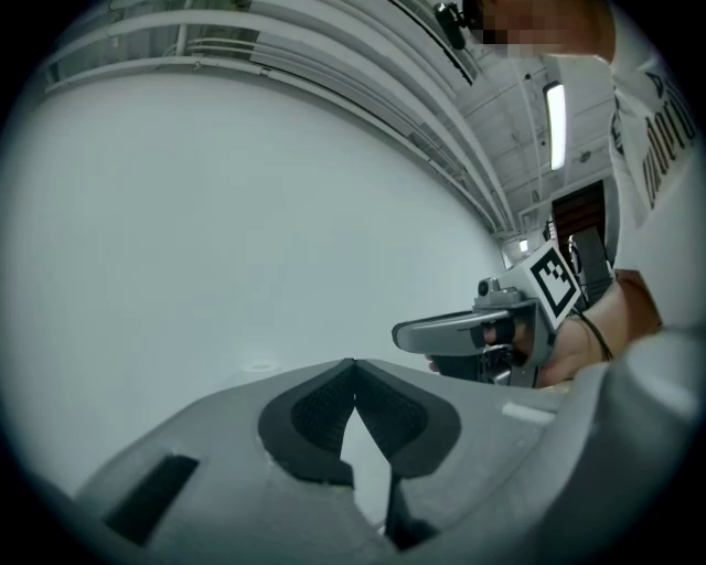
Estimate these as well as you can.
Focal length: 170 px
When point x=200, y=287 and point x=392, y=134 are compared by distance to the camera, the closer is point x=200, y=287.
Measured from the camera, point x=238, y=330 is 34 cm away.
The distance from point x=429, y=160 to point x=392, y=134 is 41 cm.
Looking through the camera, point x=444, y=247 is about 105 cm away.
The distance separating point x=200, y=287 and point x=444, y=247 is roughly 125 cm.
